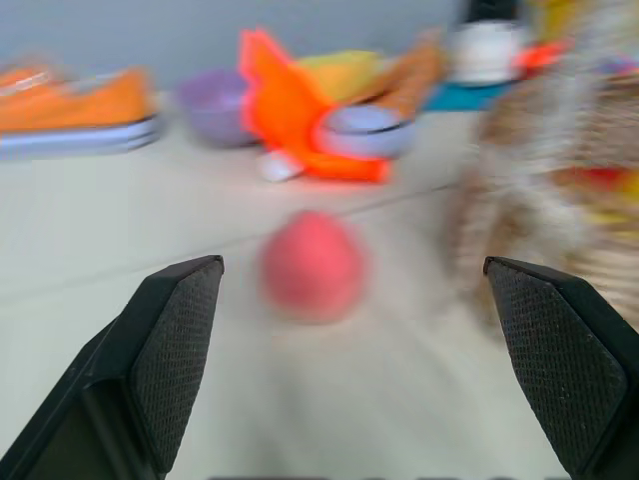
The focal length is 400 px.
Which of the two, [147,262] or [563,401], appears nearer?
[563,401]

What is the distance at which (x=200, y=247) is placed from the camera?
301 millimetres

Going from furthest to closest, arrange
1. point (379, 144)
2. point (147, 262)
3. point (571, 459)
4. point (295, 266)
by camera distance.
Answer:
1. point (379, 144)
2. point (147, 262)
3. point (295, 266)
4. point (571, 459)

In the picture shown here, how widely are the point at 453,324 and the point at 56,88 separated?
1.513ft

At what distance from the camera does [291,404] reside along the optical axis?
7.83 inches

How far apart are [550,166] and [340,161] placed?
21.0 cm

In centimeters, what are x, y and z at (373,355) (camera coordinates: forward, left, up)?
(22.2, -3.1, -6.4)

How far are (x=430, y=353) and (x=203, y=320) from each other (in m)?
0.165

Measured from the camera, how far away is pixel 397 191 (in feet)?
1.167

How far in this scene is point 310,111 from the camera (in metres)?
0.421

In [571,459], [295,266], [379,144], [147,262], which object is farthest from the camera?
[379,144]

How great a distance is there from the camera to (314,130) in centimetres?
39.9

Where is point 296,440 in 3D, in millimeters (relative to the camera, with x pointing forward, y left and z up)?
(185, 11, -94)

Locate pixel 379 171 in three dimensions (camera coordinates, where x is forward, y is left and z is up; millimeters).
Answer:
(363, -55, 64)

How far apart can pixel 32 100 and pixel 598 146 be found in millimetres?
536

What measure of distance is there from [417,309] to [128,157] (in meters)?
0.348

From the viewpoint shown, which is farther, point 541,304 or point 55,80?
point 55,80

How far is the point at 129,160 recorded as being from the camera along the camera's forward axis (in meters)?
0.420

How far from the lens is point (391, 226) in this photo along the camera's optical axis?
316mm

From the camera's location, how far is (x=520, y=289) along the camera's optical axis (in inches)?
3.44

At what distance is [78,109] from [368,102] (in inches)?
12.11

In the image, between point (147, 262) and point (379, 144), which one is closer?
point (147, 262)

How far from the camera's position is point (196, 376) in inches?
3.32
